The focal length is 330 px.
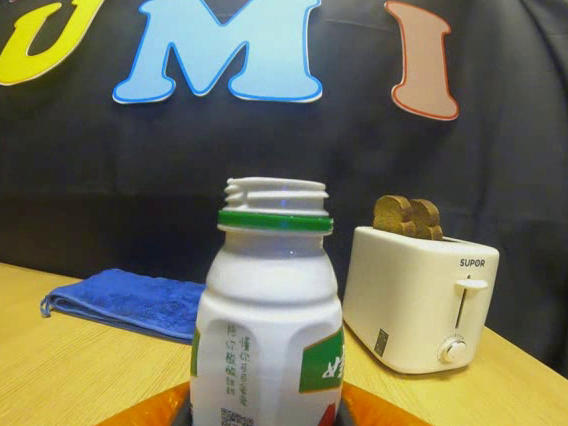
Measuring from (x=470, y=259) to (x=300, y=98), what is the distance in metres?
0.364

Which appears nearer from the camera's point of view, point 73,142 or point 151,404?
point 151,404

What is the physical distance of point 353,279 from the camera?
0.431m

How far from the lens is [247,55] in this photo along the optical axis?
474mm

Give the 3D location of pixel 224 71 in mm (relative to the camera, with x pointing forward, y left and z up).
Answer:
(473, 92, 267)

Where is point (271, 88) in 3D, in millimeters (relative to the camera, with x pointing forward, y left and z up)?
(478, 16, 228)

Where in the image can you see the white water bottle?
(267, 350)

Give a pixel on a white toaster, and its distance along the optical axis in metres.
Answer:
[420, 299], 0.281 metres

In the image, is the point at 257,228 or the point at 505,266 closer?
the point at 257,228

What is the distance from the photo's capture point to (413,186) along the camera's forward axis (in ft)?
1.663

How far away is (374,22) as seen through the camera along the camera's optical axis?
1.619ft

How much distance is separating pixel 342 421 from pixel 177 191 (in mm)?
454

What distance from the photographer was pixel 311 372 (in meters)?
0.086

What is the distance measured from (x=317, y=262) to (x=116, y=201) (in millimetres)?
486

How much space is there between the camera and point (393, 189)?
505 mm

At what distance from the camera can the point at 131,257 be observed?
49.8 centimetres

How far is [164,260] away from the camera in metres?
0.499

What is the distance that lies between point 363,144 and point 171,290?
0.397m

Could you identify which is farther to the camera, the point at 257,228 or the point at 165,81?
the point at 165,81
